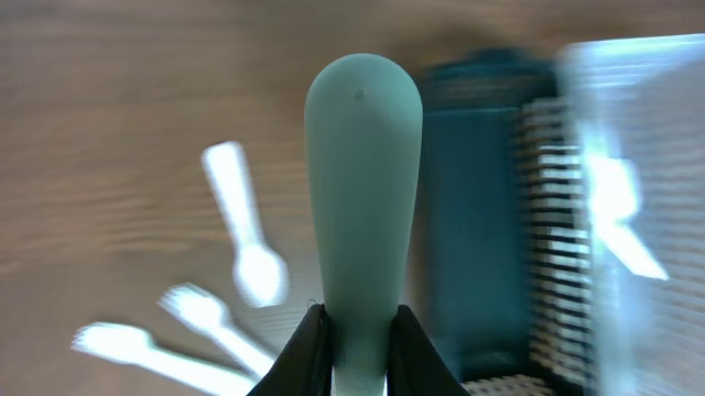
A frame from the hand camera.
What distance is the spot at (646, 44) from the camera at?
around 29.3 cm
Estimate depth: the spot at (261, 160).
around 34.9 cm
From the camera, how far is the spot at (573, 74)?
around 30.3 cm
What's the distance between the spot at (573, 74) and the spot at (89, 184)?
around 45.1 cm
